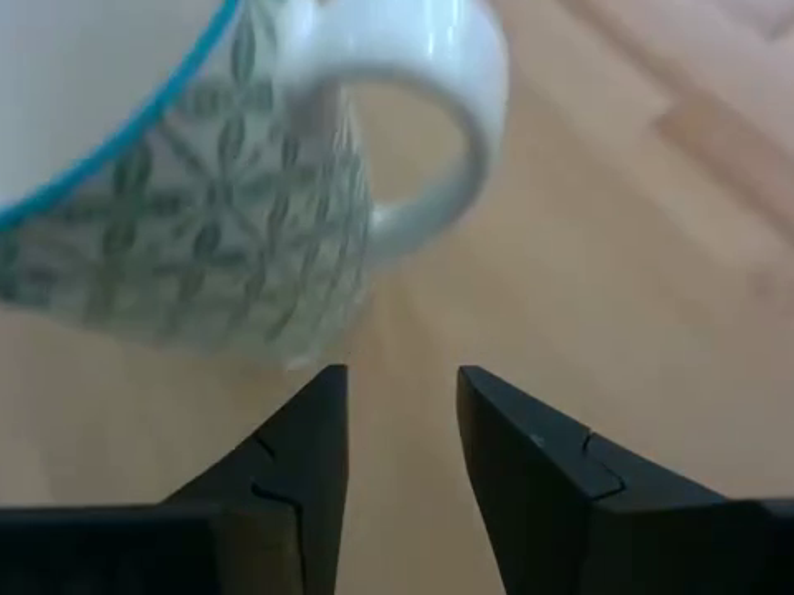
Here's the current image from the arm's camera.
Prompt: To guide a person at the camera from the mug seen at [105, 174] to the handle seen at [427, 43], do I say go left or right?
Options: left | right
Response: right

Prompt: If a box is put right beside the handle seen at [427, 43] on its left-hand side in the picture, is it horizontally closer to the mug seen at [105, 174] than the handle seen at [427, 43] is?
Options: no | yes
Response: yes

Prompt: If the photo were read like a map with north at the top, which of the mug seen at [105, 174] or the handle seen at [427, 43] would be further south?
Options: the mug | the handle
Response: the mug

